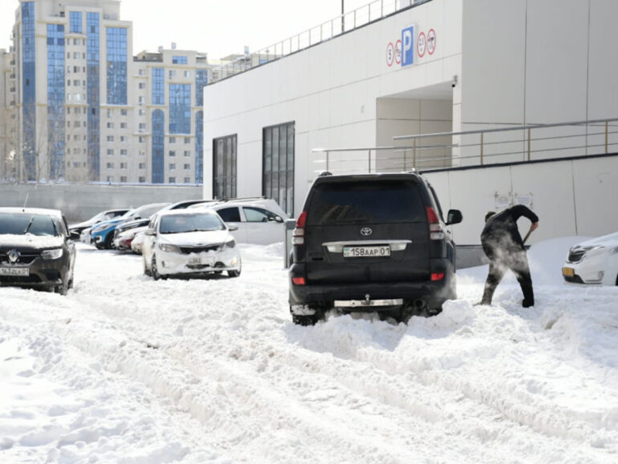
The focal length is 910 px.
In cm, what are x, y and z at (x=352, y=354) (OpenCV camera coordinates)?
(44, 123, 923)

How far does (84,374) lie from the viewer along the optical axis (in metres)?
8.11

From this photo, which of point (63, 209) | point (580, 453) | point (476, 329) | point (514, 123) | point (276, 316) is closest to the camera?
point (580, 453)

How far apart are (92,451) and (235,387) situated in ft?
6.80

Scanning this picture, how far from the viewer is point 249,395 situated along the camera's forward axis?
7.26m

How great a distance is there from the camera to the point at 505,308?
451 inches

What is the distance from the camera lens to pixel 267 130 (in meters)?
43.2

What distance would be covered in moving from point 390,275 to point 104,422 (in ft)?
15.5

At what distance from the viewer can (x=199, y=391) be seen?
24.2ft

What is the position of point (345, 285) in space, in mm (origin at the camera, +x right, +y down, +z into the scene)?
(414, 605, 10312)

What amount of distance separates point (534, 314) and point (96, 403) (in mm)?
6057

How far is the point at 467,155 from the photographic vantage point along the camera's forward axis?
90.0 ft

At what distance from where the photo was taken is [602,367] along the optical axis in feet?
26.9

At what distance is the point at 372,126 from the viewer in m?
33.4

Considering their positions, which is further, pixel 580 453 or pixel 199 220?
pixel 199 220

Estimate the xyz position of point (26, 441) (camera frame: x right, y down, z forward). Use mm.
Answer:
(-1796, 1331, 5900)

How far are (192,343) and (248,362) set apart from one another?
4.42 feet

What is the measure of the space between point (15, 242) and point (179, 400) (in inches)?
390

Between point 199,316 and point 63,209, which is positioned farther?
point 63,209

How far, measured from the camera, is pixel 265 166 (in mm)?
43248

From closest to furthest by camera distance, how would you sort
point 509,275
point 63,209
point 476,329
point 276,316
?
point 476,329
point 276,316
point 509,275
point 63,209

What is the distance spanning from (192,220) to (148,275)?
1.58m

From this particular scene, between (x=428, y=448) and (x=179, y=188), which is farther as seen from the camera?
(x=179, y=188)
